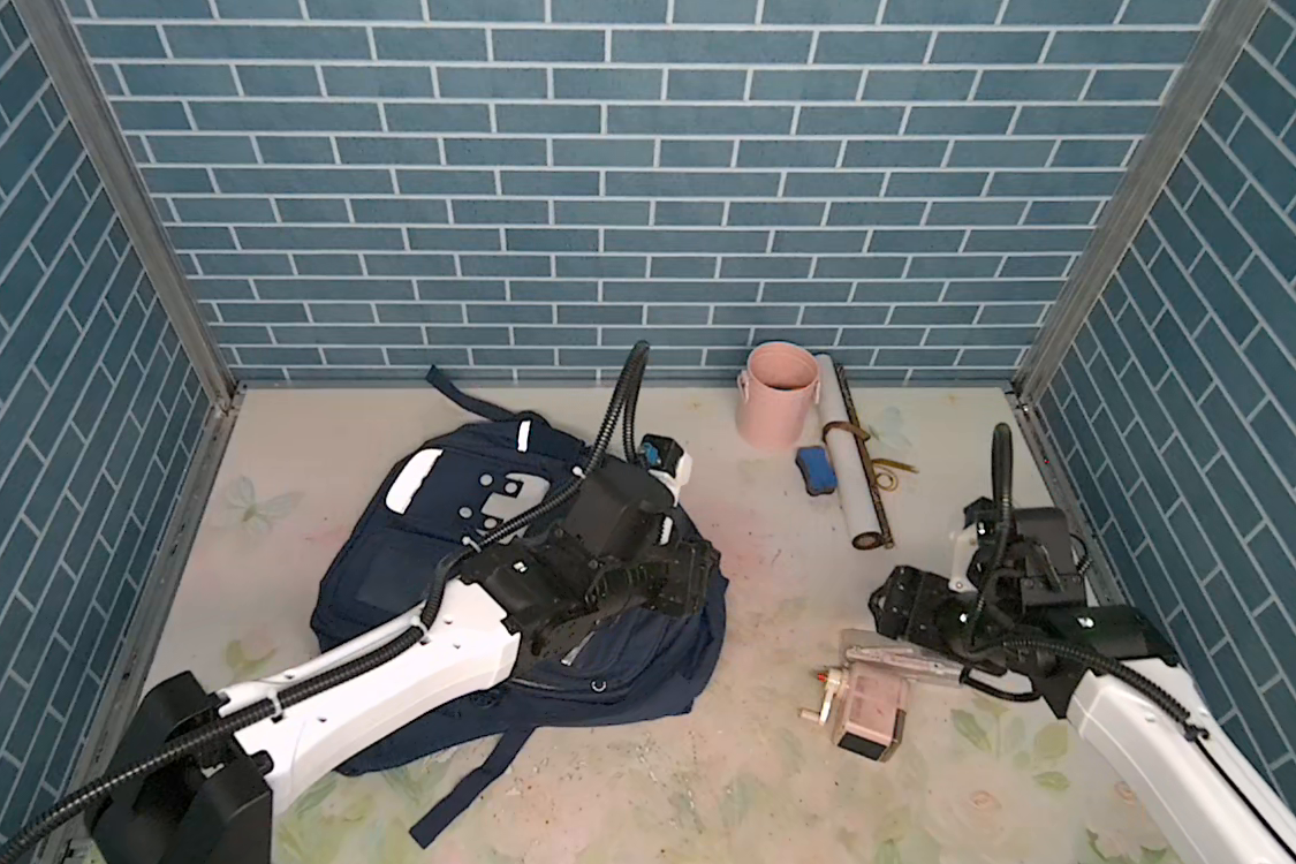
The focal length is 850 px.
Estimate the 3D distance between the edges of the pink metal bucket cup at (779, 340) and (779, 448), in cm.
14.8
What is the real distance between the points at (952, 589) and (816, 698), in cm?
25.4
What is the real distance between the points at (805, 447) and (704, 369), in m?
0.198
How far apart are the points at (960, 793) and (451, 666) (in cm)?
62.1
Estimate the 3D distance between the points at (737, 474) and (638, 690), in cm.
37.5
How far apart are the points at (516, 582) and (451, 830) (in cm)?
39.4
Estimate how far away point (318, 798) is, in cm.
86.2
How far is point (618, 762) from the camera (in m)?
0.890
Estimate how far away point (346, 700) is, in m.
0.477
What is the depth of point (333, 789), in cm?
86.8
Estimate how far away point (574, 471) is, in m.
0.611
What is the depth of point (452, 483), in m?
1.048
